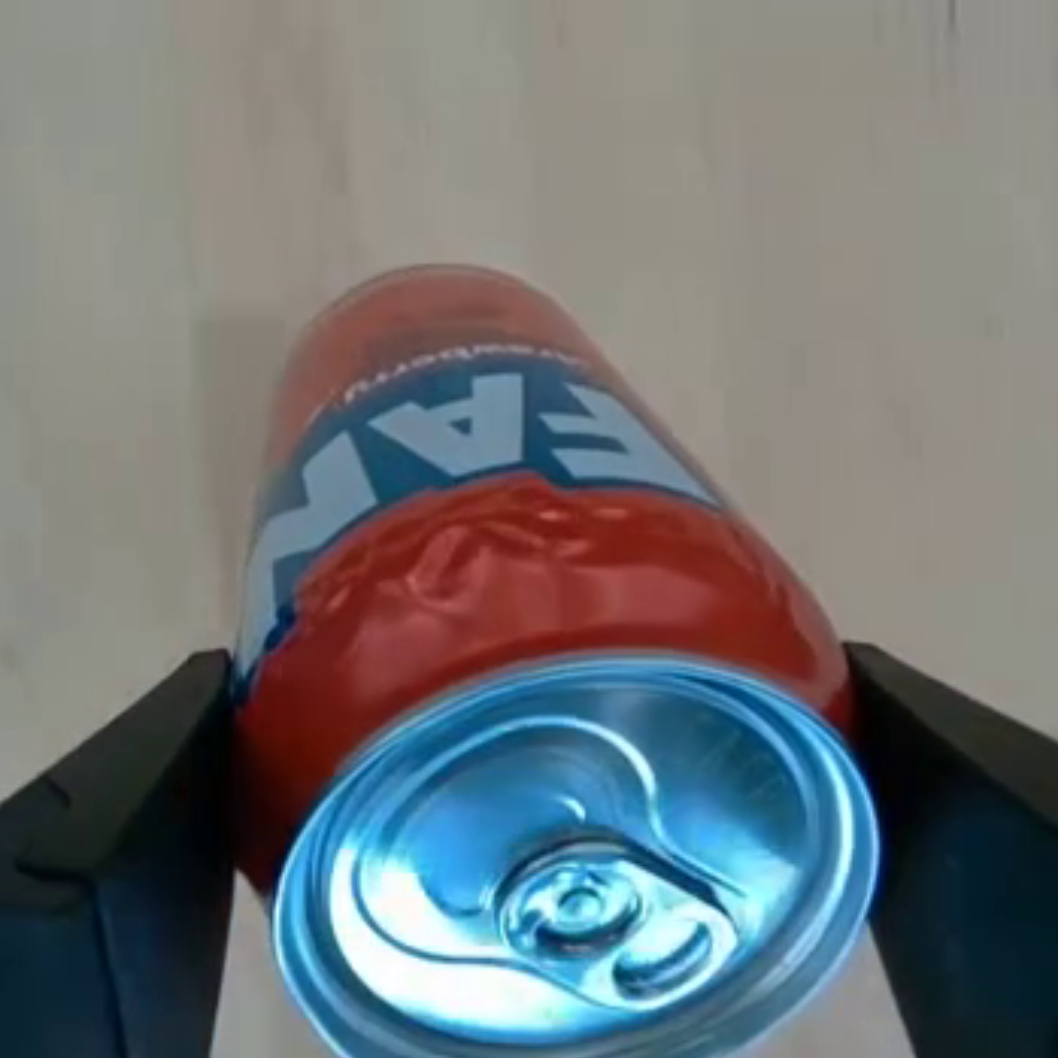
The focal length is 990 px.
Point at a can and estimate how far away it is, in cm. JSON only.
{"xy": [556, 816], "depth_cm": 8.5}
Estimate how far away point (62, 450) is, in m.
0.270
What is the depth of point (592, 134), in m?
0.262
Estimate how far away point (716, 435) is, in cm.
26.8
